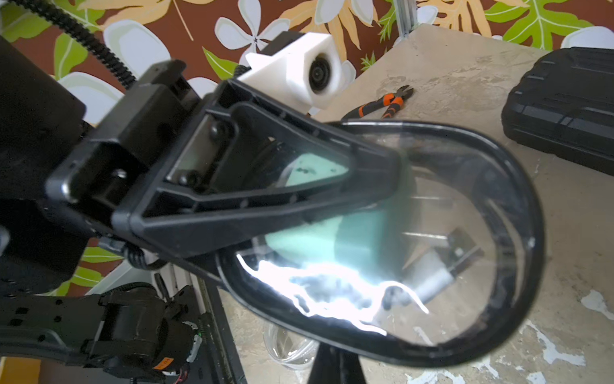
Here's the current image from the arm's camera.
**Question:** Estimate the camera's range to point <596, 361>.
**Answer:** about 9.1 inches

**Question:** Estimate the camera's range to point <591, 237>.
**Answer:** about 11.0 inches

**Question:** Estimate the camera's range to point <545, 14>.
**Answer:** about 16.9 inches

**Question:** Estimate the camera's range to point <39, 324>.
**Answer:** about 12.1 inches

